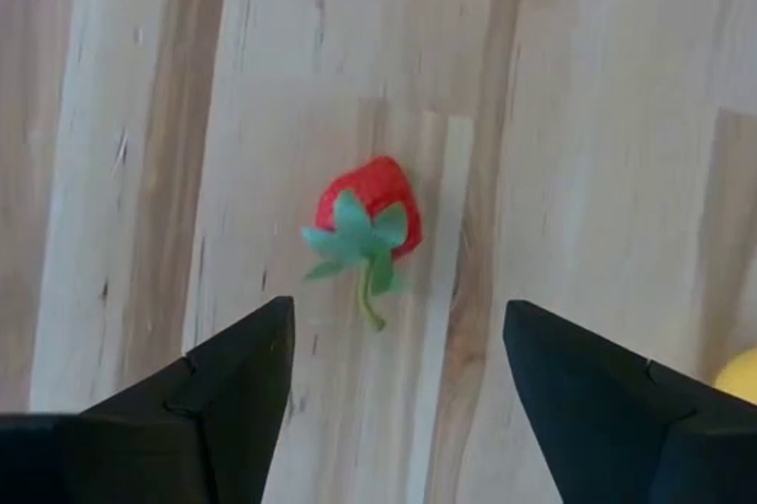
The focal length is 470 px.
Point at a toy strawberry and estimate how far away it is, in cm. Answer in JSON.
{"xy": [365, 233], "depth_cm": 13.2}
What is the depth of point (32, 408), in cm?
14.4
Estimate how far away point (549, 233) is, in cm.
16.7
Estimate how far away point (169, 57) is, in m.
0.145
